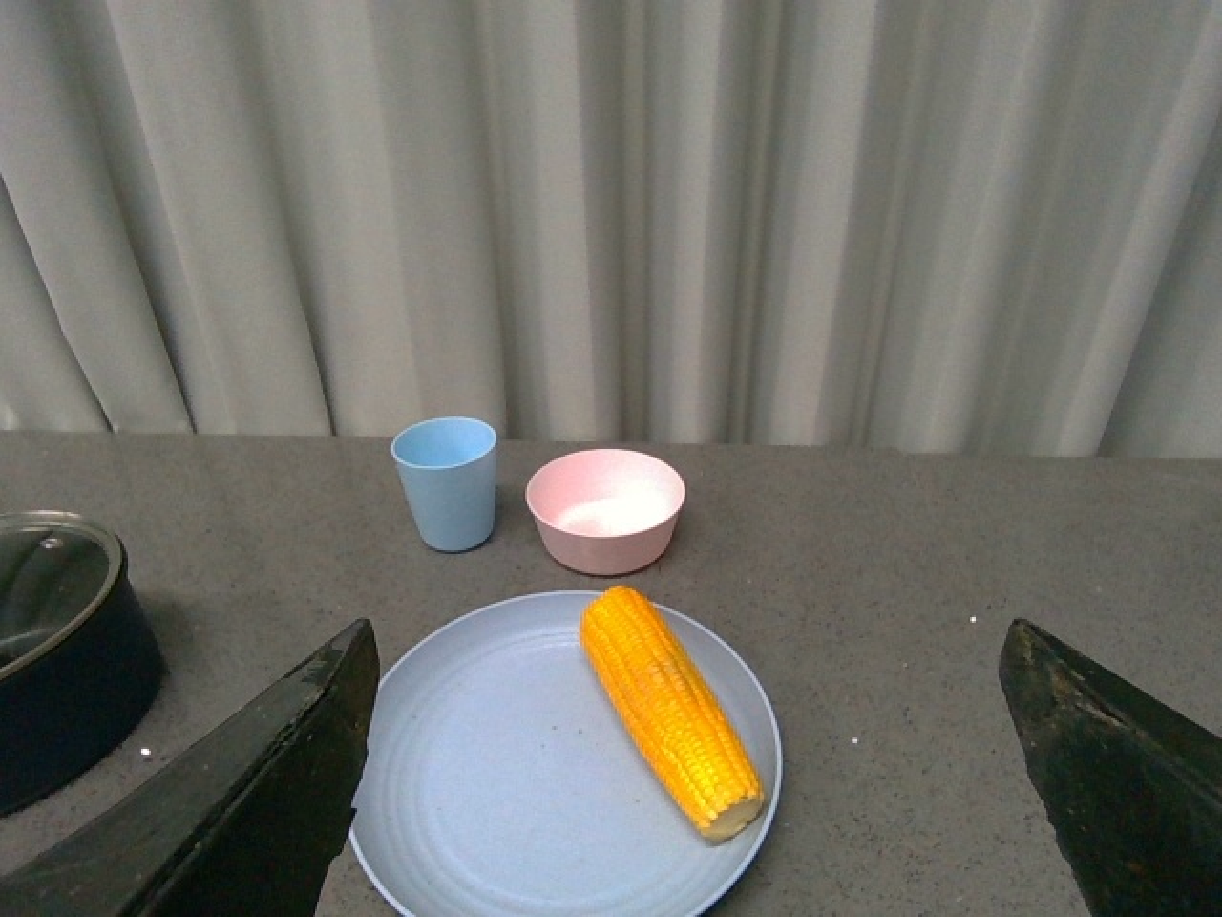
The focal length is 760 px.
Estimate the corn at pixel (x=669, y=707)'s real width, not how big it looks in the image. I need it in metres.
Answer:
0.047 metres
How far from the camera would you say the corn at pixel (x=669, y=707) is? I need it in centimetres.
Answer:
38.9 centimetres
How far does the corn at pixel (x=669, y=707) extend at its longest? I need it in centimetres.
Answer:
15.1 centimetres
